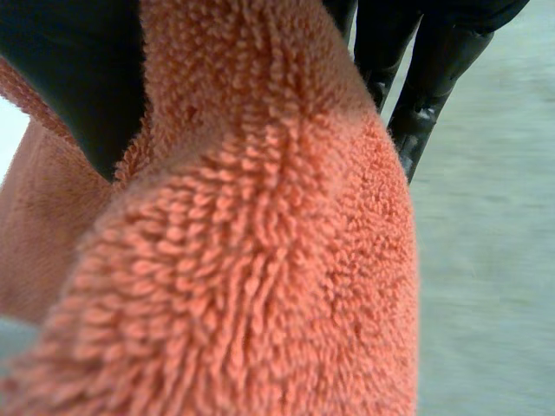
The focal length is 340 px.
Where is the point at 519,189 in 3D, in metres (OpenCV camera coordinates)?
(0.300, -0.019, 0.414)

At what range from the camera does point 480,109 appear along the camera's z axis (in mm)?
435

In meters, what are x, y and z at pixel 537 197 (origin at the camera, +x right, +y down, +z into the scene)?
(0.318, -0.010, 0.410)

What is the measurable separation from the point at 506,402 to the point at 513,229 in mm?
200

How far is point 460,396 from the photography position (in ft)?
1.30

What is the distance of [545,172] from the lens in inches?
16.21

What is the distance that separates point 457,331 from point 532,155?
9.23 inches

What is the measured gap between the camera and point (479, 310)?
0.41 meters

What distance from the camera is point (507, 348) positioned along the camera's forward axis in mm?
395

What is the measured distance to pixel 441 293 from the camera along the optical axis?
1.362 ft

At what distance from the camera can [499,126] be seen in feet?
1.40

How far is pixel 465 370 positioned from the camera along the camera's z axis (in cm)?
40.0

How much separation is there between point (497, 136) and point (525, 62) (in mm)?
103

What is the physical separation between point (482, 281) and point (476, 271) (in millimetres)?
13

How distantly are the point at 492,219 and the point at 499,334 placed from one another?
0.444ft

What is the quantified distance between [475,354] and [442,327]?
1.80 inches

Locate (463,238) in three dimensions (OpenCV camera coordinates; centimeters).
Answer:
(23.3, 4.1, 41.9)

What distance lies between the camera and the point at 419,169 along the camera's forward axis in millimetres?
439
